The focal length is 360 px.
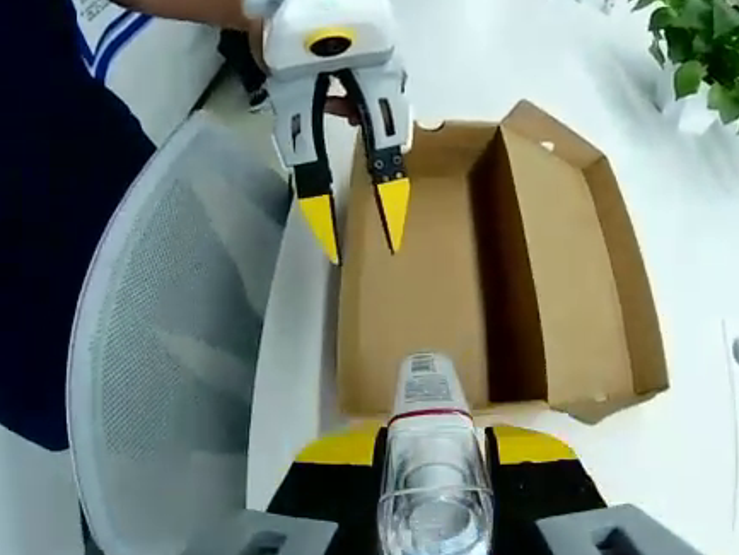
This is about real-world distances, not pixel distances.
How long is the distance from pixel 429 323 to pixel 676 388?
0.298 m

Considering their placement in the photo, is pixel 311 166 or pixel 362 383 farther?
pixel 362 383

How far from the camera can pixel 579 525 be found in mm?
47

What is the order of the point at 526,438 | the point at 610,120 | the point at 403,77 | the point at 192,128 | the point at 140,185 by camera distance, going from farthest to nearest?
1. the point at 610,120
2. the point at 192,128
3. the point at 140,185
4. the point at 403,77
5. the point at 526,438

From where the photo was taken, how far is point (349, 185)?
0.443 meters

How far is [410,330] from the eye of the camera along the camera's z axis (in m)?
0.352

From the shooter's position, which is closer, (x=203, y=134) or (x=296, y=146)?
(x=296, y=146)

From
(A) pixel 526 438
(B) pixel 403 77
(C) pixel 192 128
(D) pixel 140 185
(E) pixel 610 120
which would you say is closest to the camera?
(A) pixel 526 438

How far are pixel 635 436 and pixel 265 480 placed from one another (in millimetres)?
380

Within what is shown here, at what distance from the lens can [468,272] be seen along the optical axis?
370 mm

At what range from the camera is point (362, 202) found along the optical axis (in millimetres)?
375

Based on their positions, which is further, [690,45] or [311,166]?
[690,45]

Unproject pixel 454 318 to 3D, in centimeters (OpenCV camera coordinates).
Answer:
(8.5, 4.1, 35.1)

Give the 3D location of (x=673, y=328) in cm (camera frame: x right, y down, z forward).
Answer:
(35.1, 6.4, 30.7)

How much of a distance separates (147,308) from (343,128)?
35.6cm

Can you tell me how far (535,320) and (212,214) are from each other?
1.123 ft

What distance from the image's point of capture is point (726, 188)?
0.375 meters

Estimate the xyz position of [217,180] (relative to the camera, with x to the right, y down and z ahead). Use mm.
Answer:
(-174, -106, 368)

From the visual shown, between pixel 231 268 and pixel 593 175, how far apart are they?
0.459 metres

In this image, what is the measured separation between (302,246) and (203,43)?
77.58 inches

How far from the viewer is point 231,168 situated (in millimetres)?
380

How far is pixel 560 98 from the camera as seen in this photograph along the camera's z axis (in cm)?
48.7

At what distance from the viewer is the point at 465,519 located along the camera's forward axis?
0.214 ft
